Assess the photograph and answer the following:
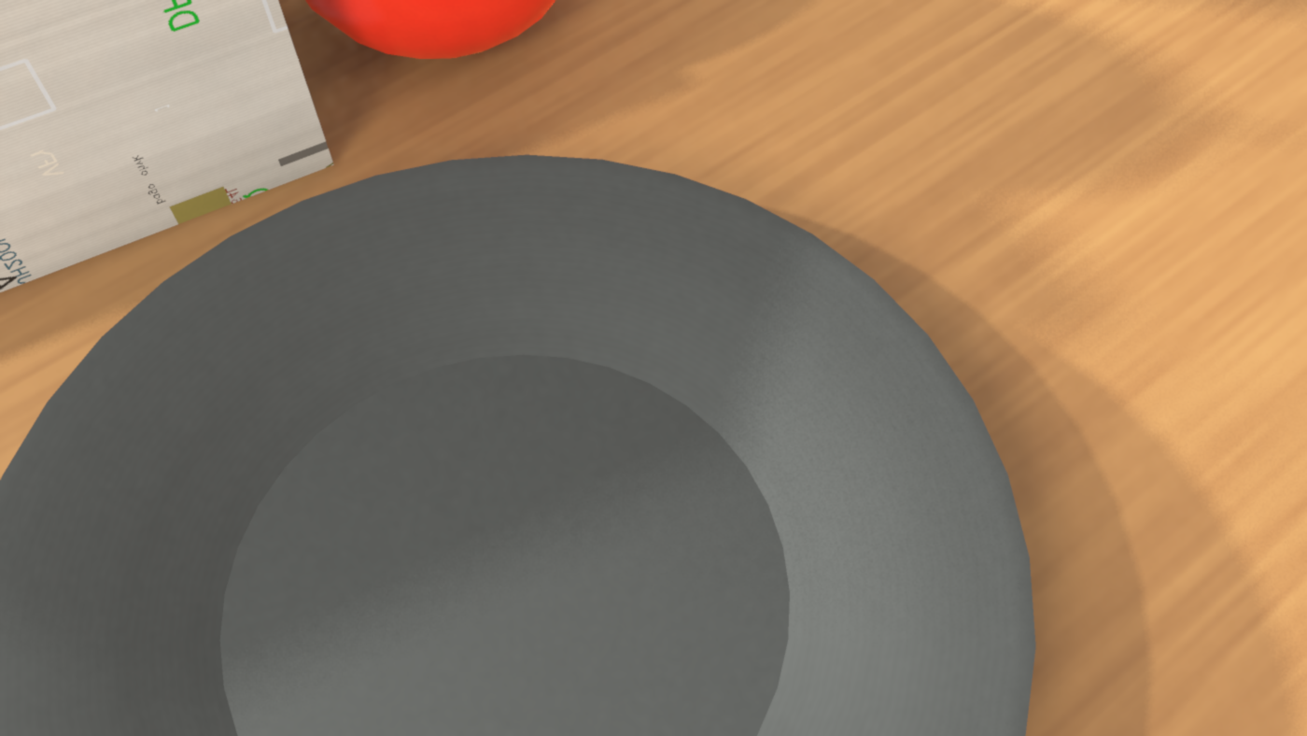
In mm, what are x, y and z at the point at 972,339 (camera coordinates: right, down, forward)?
(64, -6, 253)

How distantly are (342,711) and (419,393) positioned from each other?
0.062 m

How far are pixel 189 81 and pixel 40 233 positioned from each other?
4.5 cm

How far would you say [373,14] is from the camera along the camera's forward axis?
26.1cm

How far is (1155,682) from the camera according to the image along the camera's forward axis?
0.215 m

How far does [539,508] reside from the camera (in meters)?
0.229

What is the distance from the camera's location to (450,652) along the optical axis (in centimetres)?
21.5

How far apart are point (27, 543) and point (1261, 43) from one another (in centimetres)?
28.2

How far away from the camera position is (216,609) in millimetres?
219

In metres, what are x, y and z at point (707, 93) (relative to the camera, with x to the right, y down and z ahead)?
(0.012, -0.063, 0.289)

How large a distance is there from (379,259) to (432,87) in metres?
0.061

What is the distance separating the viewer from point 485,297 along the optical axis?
24.8 cm

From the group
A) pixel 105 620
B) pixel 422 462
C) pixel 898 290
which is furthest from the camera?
pixel 898 290

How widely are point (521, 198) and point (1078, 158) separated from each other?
4.85 inches

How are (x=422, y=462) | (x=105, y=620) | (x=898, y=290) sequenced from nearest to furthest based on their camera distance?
1. (x=105, y=620)
2. (x=422, y=462)
3. (x=898, y=290)

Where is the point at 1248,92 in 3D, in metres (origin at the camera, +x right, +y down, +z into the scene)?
(0.135, -0.063, 0.287)

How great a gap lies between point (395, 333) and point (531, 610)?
0.063m

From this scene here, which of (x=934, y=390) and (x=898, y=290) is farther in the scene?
(x=898, y=290)

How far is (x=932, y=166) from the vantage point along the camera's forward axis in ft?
0.908

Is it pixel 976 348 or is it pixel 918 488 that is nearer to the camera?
pixel 918 488

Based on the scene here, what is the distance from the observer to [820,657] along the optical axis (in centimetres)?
21.1

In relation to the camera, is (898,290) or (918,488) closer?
(918,488)

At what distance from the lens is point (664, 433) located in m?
0.237
